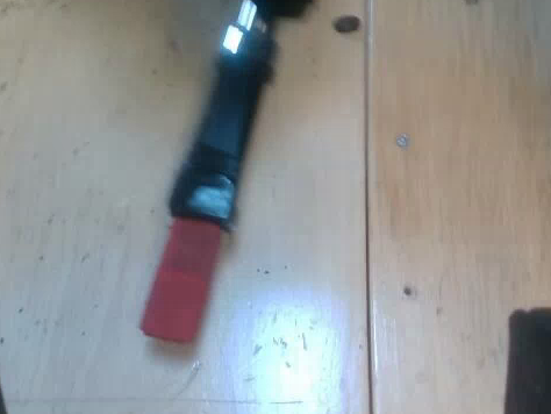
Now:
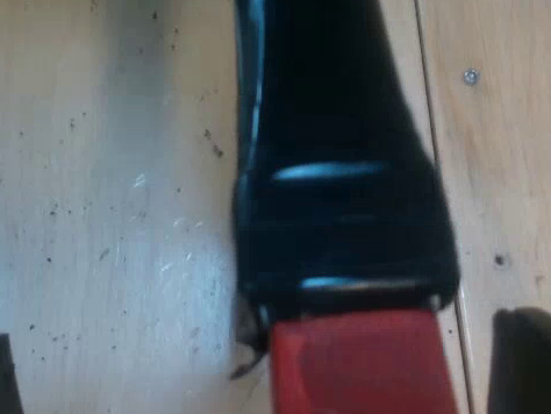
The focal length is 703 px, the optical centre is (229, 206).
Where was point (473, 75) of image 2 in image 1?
[404, 139]
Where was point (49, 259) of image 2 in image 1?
[41, 258]
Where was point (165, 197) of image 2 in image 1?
[141, 216]
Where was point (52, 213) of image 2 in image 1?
[50, 221]
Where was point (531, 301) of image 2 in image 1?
[431, 328]
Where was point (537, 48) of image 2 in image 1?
[462, 122]
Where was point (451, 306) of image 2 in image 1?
[364, 328]
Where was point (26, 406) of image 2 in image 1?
[7, 372]
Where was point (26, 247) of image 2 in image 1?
[25, 245]
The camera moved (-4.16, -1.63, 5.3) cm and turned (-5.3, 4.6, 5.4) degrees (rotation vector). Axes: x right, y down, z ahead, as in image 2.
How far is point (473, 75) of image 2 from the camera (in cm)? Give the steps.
In image 1: (404, 139)
Lens distortion: small
Without the rotation = (404, 139) rotated by (5.3, -4.6, -5.4) degrees = (337, 61)
Shift in x = 337 - 473 = -136 px
Pixels from centre = 337 - 229 = 108 px
Depth = (focal length * move right - pixels from centre * move ahead) / shift = (703 * (-4.16) - 108 * 5.3) / (-136) = (-2924.48 - 572.4) / (-136) = -3496.88 / (-136) = 25.7 cm
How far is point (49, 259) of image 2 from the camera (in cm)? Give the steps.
In image 1: (41, 258)
Lens distortion: small
Without the rotation = (41, 258) rotated by (5.3, -4.6, -5.4) degrees = (-17, 214)
Shift in x = -17 - 49 = -66 px
Pixels from centre = -17 - 229 = -246 px
Depth = (focal length * move right - pixels from centre * move ahead) / shift = (703 * (-4.16) - (-246) * 5.3) / (-66) = (-2924.48 - (-1303.8)) / (-66) = -1620.68 / (-66) = 24.6 cm
